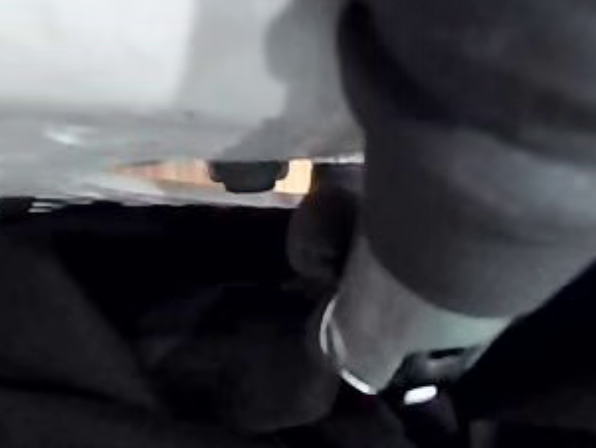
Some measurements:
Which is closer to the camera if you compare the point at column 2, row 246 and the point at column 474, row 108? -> The point at column 474, row 108
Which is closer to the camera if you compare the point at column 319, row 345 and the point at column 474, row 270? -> The point at column 474, row 270
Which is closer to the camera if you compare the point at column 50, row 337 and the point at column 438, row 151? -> The point at column 438, row 151
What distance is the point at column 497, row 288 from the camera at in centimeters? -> 6.7 centimetres
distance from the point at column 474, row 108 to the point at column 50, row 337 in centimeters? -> 9.9 centimetres
